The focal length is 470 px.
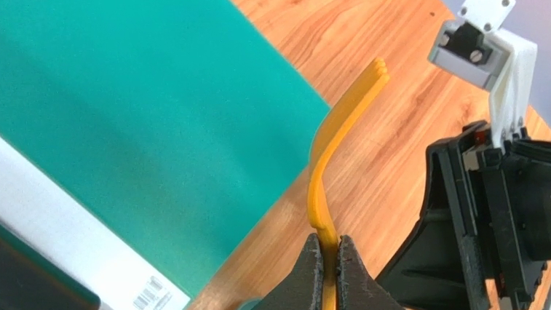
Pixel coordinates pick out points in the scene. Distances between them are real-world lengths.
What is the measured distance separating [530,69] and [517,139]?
0.041 m

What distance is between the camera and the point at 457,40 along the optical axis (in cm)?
22.7

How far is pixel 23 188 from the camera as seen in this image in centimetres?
31.1

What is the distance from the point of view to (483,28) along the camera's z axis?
0.710 ft

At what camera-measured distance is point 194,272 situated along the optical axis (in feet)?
1.104

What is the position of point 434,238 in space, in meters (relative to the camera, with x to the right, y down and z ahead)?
(0.088, 0.046, 0.251)

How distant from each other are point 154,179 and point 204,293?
0.295 feet

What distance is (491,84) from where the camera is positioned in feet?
0.763

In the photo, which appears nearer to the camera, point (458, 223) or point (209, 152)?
point (458, 223)

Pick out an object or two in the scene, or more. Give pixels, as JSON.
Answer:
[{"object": "fork", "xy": [333, 129]}]

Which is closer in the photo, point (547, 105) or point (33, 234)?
point (33, 234)

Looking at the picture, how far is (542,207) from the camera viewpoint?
0.215 metres

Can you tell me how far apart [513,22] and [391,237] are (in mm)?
331

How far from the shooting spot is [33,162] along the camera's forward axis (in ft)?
1.043

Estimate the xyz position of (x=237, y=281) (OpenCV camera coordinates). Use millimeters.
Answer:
(-28, 97, 361)

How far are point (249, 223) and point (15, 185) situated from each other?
15.3cm

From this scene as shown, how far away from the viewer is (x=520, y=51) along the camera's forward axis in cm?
22.5

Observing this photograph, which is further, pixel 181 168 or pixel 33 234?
pixel 181 168
